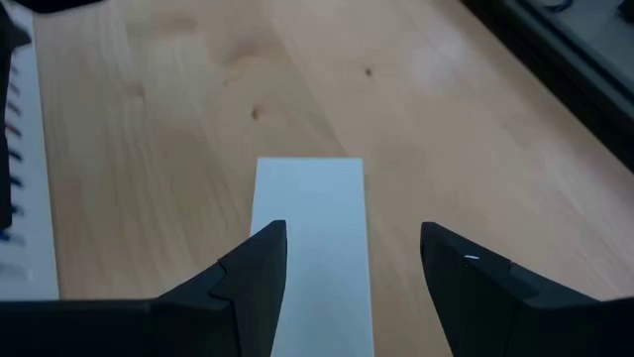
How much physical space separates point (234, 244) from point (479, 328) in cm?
10.7

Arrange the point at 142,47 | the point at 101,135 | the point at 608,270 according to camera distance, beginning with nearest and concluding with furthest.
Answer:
1. the point at 608,270
2. the point at 101,135
3. the point at 142,47

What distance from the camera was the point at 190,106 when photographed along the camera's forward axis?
0.601 feet

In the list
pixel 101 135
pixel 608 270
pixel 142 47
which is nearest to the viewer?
pixel 608 270

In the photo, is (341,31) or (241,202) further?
(341,31)

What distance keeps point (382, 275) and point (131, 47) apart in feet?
0.670

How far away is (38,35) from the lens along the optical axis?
208 mm

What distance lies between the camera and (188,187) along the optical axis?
6.30 inches

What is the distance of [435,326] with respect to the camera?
13.3 centimetres

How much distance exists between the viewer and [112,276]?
140mm

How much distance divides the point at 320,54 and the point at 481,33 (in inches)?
4.36

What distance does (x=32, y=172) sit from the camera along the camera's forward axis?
0.157 m

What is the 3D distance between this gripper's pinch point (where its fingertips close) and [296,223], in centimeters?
4.8

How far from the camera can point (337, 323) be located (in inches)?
5.24

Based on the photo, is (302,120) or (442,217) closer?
(442,217)

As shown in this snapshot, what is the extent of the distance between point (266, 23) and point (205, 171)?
11.5 centimetres

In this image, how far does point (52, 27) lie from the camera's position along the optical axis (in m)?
0.211

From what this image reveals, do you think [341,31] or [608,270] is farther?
[341,31]

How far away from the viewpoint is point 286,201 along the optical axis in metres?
0.156

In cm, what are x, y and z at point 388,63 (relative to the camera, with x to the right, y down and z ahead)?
(4.4, -7.2, 20.1)

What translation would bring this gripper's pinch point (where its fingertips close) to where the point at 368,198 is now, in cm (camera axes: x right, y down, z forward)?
(1.4, -0.9, 5.0)

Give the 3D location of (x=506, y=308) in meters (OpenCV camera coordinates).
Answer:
(0.035, 0.024, 0.060)

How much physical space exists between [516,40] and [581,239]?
12.8 centimetres

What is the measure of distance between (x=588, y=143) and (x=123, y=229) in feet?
0.806

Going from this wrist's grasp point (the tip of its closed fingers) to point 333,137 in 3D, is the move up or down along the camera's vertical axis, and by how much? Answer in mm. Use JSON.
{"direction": "up", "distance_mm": 42}

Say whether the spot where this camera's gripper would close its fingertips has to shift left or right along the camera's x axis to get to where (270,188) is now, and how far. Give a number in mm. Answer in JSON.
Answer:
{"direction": "left", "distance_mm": 34}

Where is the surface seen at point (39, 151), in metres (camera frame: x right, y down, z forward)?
(-0.146, -0.015, 0.166)
